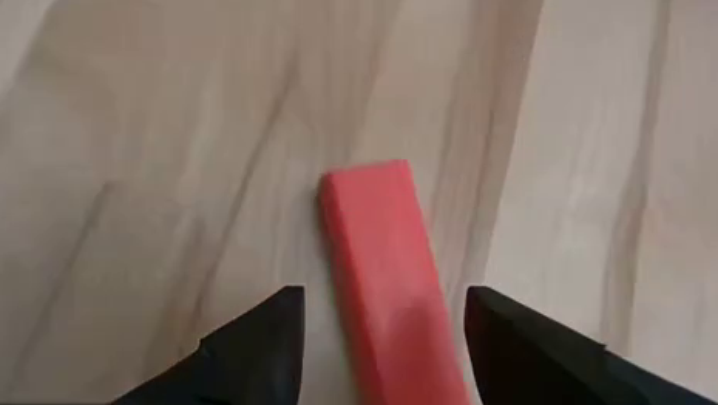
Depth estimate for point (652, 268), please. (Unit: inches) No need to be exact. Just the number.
6
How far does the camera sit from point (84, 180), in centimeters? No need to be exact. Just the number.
13
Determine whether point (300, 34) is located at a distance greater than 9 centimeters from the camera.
Yes.
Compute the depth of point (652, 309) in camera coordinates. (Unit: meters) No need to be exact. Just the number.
0.15
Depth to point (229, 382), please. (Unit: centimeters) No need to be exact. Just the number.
6
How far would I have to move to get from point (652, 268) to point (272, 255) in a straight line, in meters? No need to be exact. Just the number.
0.12
